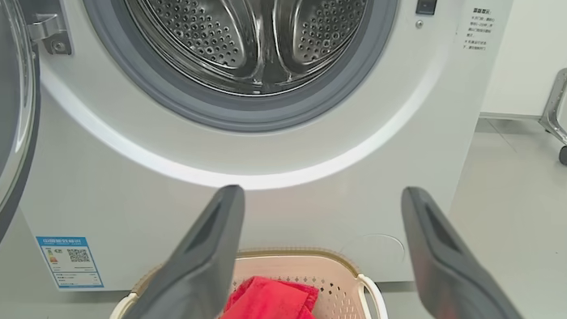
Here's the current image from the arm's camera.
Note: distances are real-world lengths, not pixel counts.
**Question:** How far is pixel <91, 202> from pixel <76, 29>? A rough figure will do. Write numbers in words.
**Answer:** twenty-one centimetres

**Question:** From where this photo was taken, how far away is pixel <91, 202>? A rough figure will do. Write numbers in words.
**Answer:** fifty-three centimetres

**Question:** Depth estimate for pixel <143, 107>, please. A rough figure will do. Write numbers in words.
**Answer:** fifty centimetres

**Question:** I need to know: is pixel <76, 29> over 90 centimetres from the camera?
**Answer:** no

